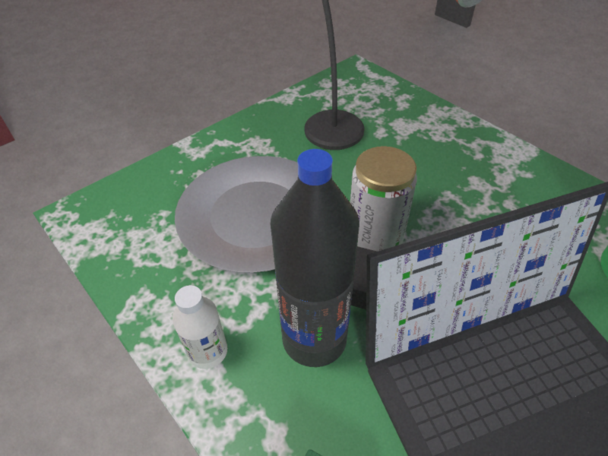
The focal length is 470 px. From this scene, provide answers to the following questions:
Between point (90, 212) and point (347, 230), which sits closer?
point (347, 230)

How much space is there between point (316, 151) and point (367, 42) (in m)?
2.274

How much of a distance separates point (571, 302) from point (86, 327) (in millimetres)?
1252

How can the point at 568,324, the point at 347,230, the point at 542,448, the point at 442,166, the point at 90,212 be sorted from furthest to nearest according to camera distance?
the point at 442,166 → the point at 90,212 → the point at 568,324 → the point at 542,448 → the point at 347,230

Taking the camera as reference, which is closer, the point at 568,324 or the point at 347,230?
the point at 347,230

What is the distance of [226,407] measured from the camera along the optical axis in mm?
577

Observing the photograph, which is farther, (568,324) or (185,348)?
(568,324)

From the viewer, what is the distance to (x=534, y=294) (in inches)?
24.68

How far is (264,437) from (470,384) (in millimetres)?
258

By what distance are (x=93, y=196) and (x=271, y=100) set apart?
1.361 ft

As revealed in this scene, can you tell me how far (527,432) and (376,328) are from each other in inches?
8.21

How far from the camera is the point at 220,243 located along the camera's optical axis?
2.433ft

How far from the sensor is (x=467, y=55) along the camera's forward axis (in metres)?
2.365

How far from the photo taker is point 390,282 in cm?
50.9

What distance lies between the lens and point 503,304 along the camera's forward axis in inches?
24.21

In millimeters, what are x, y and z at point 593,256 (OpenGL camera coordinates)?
(443, -44, -722)

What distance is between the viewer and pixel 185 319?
0.537 meters

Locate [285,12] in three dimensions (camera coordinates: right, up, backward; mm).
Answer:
(-107, 1244, -2720)

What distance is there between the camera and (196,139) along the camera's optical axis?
929 mm

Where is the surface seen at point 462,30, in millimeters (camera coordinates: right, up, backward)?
(854, 1063, -2541)

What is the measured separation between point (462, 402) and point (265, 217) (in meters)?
0.403

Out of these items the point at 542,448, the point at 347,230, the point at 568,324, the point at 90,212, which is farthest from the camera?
the point at 90,212

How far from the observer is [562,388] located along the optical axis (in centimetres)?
57.3
